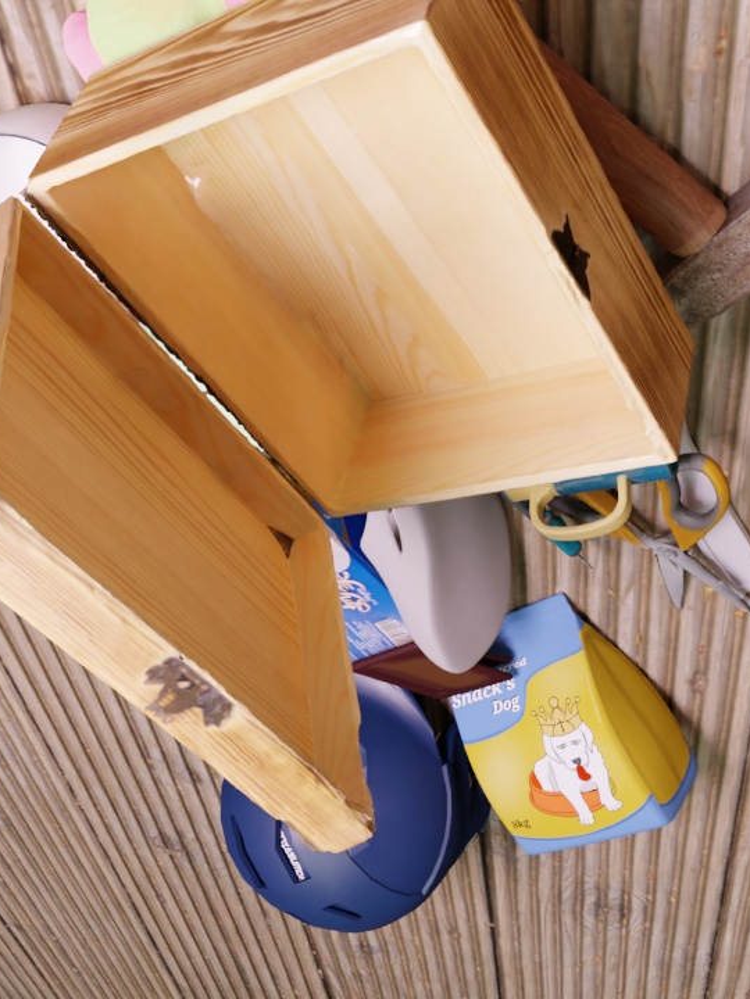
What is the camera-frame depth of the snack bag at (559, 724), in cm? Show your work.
Edge pixels: (512, 611), (652, 829)
Real span parallel to the image plane ~ 22.0 cm
Apparent span = sqrt((652 - 512)**2 + (829 - 611)**2) = 259 px
Focal length ~ 1270 px
Distance = focal length * real span / apparent span = 1270 * 22.0 / 259 = 107.9 cm
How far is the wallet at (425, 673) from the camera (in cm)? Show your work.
Edge pixels: (361, 658), (502, 682)
Real span parallel to the image plane ~ 11.6 cm
Apparent span = sqrt((502 - 361)**2 + (682 - 658)**2) = 143 px
Distance = focal length * real span / apparent span = 1270 * 11.6 / 143 = 103.0 cm
